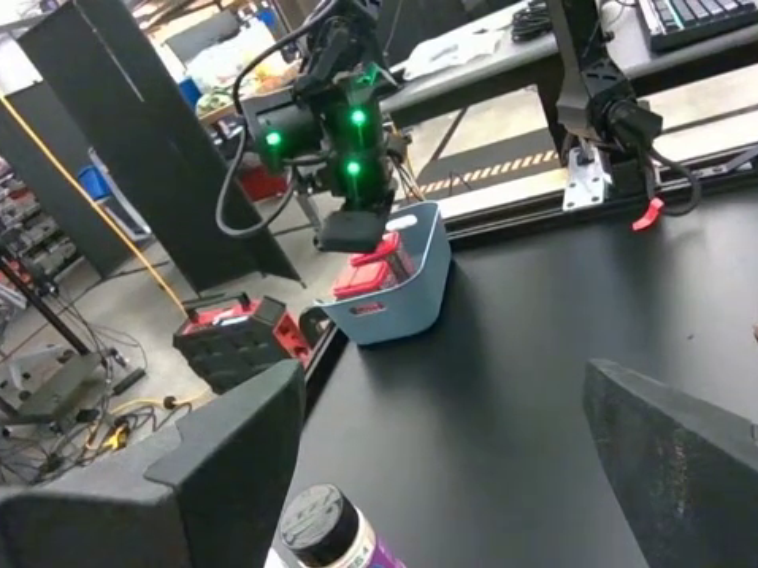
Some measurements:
Operator: Vertical misalignment, gripper frame, to the black lid: how much and which way?
Robot: The gripper's vertical error to the black lid, expressed in its own frame, is 173 mm down.
Operator: How far must I push the gripper forward so the fingertips line up with the black lid?
Robot: The along-axis distance from the fingertips to the black lid works out to 135 mm.
Operator: To grab the black lid, do I steer left or right?
Robot: The black lid is positioned to the gripper's left.
